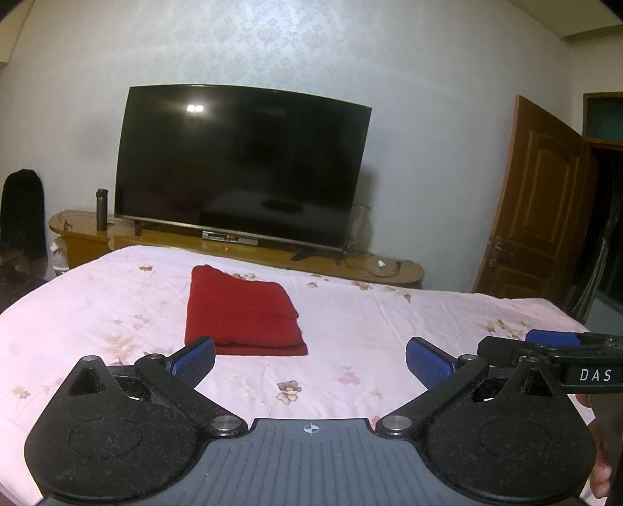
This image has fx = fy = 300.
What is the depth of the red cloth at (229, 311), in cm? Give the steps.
Physical span ~ 22.0 cm
Endpoints: (187, 306), (296, 320)
Span in pixels = sqrt((296 - 187)**2 + (320 - 306)**2) = 110 px
Depth = focal length * physical span / span in pixels = 300 * 22.0 / 110 = 60.0 cm
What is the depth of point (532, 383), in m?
0.073
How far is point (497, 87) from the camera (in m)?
1.310
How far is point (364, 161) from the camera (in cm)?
147.7
